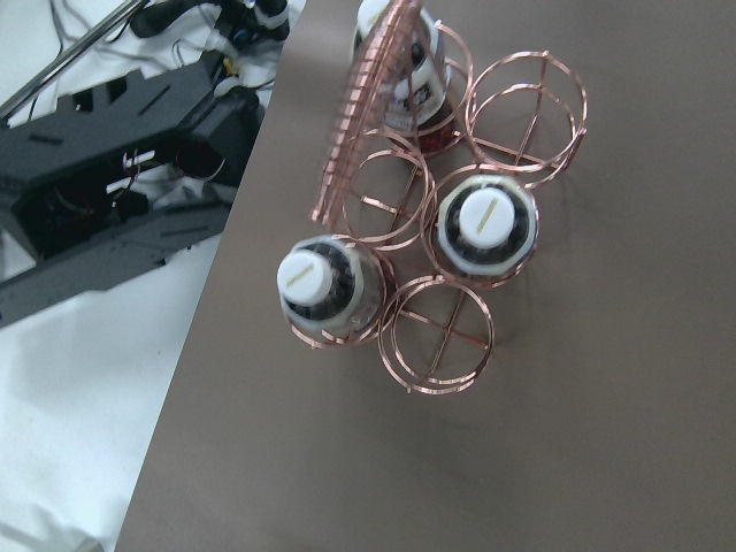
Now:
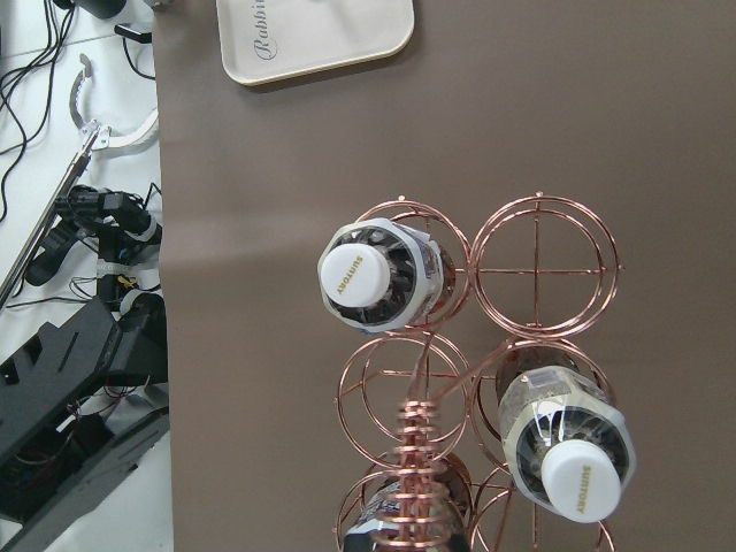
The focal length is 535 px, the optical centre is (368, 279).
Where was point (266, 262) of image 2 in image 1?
hidden
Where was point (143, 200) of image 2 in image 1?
out of view
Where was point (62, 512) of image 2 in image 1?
[83, 265]
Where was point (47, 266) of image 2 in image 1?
[153, 22]
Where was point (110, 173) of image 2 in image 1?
out of view
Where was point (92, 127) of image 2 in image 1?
out of view
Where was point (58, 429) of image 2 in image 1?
[107, 188]
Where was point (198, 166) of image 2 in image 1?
out of view
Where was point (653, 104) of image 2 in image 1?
out of view
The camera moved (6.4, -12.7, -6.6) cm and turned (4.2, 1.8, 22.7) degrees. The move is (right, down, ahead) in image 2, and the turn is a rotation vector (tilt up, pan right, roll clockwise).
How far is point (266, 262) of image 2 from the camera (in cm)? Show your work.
Same point in image 1: hidden, so can't triangulate
Depth by eye ≈ 60.0 cm
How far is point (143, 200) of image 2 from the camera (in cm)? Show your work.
Same point in image 1: out of view, so can't triangulate
Depth by eye ≈ 73.1 cm
